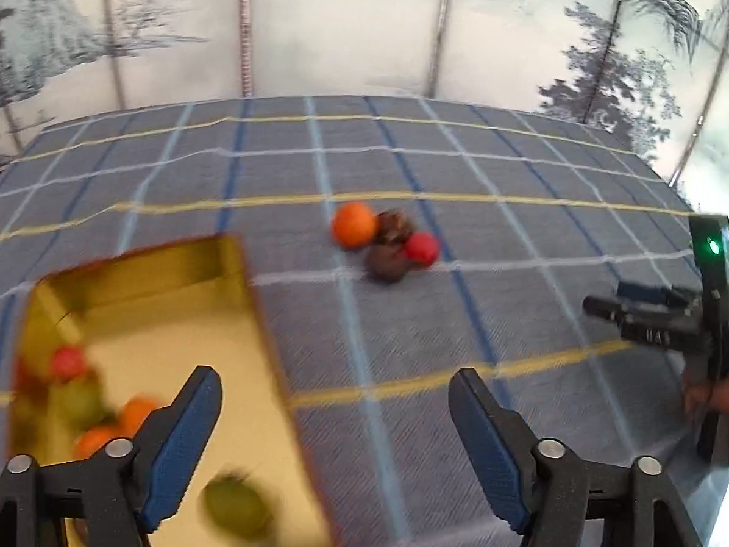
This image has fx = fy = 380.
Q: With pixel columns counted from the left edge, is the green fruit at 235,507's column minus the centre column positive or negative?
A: Negative
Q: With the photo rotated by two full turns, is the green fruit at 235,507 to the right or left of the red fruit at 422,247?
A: Left
